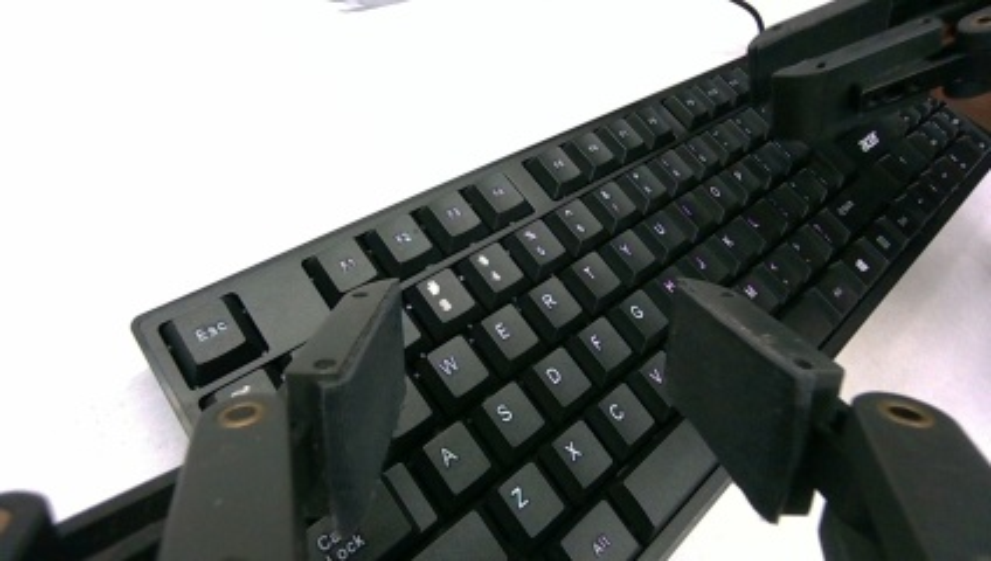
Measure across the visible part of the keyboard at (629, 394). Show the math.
Real size ≈ 13.2 cm
Edges: (525, 151), (687, 529)
Size in the image = sqrt((687 - 525)^2 + (529 - 151)^2) = 411 px
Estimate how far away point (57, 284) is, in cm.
14.0
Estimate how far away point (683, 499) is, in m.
0.14
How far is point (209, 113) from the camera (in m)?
0.18
